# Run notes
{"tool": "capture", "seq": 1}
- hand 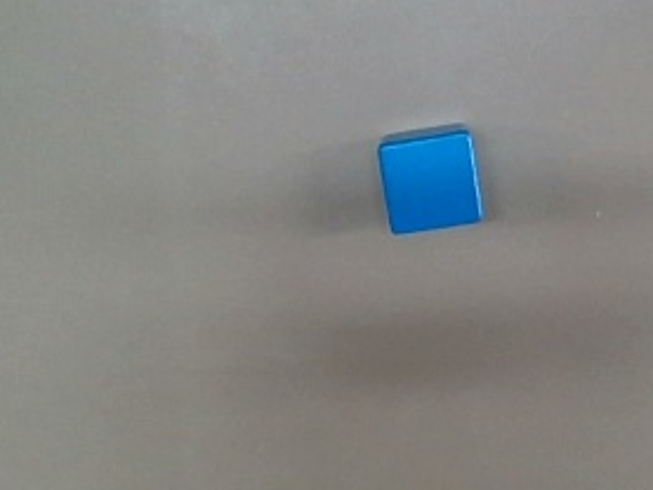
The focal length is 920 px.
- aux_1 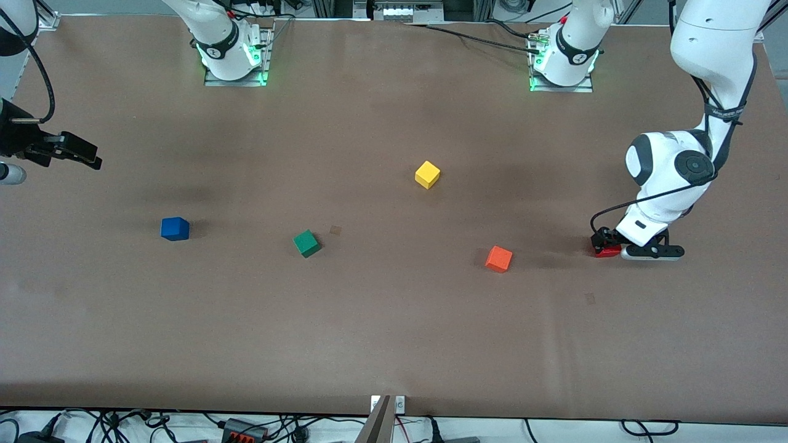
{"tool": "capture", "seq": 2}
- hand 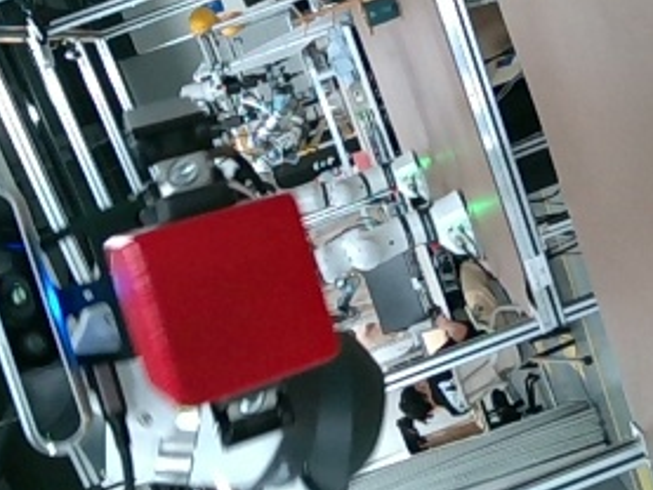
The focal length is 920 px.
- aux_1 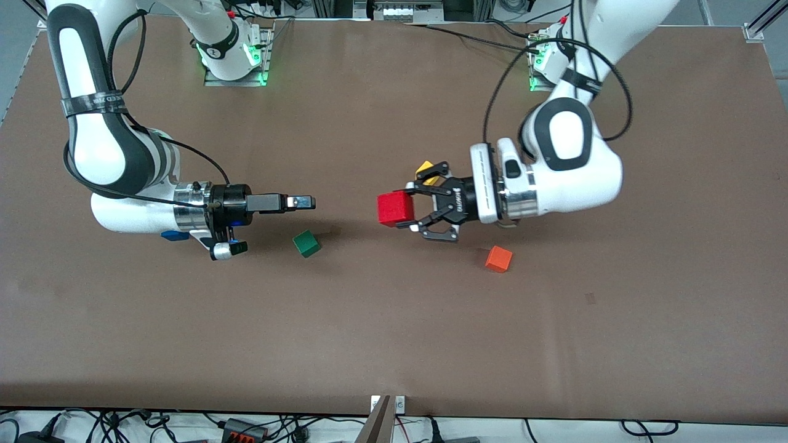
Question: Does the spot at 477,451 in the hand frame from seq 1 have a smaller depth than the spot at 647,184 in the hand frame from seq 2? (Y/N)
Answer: Y

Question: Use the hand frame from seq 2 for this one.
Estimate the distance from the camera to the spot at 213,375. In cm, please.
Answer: 28.1 cm

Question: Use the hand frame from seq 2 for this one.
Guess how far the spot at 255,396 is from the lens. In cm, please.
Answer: 42.6 cm

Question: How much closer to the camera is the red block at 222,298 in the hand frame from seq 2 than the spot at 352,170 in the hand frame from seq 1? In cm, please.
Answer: 24.8 cm

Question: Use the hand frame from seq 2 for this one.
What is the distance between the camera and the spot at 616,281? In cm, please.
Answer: 141.2 cm

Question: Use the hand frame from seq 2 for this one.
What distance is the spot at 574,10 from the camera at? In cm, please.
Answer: 113.1 cm

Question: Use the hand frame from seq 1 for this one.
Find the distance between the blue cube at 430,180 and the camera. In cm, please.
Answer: 47.8 cm

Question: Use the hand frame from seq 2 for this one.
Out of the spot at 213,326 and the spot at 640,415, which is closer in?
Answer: The spot at 213,326

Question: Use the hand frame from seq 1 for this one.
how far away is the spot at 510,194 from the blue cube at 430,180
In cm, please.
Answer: 6.9 cm

